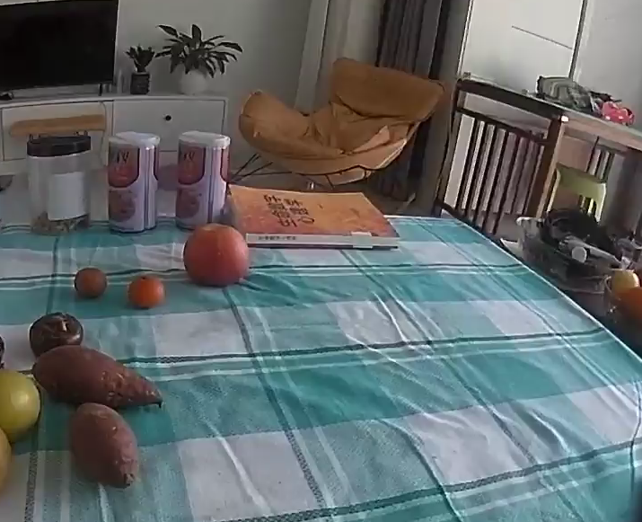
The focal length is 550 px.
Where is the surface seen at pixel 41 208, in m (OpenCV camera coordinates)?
(-0.348, -0.079, 0.637)

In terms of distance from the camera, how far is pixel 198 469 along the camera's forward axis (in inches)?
12.71

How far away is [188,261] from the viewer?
0.554m

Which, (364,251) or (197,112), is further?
(197,112)

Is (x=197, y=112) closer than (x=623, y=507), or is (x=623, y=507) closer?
(x=623, y=507)

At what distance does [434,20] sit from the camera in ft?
8.211

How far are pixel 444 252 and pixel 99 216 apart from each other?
1.535 ft

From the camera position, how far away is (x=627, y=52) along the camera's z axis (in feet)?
9.273

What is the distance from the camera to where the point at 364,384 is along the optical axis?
43.8cm

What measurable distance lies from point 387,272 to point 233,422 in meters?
0.332

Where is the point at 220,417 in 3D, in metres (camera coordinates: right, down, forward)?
(-0.071, 0.109, 0.375)

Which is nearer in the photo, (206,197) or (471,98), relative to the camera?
(206,197)

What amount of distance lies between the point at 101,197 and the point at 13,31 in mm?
2510

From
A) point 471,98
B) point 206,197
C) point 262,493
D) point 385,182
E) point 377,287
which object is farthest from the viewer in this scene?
point 385,182

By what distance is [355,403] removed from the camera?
0.413 meters

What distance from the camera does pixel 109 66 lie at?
8.946 feet

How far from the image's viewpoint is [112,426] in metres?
0.298

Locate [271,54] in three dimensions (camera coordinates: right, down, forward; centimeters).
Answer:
(-26.5, -119.6, 301.8)

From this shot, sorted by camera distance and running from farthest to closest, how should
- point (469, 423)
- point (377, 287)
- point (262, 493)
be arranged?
point (377, 287) > point (469, 423) > point (262, 493)

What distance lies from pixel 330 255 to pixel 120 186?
0.893ft

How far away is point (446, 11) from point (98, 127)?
1.767m

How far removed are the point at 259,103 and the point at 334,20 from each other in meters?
0.894

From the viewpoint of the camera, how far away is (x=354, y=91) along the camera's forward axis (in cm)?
257.3
